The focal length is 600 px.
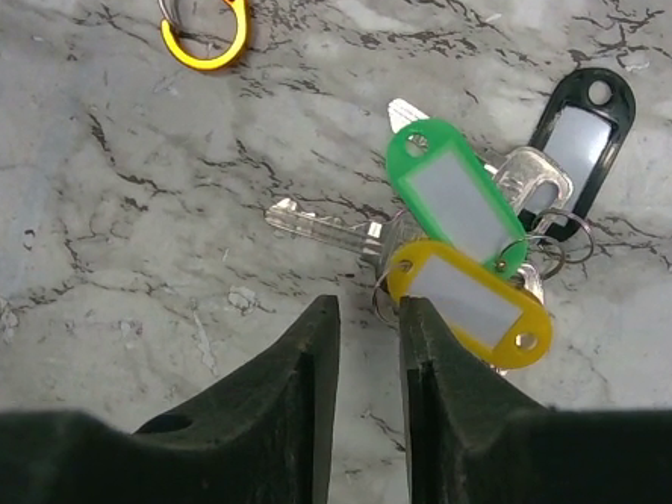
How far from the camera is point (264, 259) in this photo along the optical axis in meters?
0.167

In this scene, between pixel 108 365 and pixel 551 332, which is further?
pixel 108 365

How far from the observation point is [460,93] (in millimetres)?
153

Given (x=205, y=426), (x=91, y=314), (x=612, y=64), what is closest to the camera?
(x=205, y=426)

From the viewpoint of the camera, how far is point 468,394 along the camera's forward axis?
0.277 ft

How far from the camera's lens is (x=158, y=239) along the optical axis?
16.9 cm

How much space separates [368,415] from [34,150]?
0.117m

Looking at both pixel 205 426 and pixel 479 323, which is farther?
pixel 479 323

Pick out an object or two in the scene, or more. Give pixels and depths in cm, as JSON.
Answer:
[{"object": "yellow tag", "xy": [468, 304], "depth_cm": 15.9}, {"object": "keys", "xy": [315, 221], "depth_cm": 16.3}, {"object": "green tag", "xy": [453, 200], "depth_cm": 15.4}, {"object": "black tag", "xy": [583, 133], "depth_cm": 14.9}]

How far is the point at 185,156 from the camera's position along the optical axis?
0.536 ft

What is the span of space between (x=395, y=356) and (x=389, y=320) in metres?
0.011

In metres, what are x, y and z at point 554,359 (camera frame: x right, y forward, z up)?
(0.062, 0.165, -0.031)

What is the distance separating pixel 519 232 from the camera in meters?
0.153

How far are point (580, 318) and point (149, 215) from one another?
0.403ft

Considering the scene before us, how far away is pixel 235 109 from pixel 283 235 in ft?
0.117

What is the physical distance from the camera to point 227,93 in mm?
159

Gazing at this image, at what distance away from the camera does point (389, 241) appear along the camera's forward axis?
0.531 feet

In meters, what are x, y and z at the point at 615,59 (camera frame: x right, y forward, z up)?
(0.073, 0.147, 0.050)
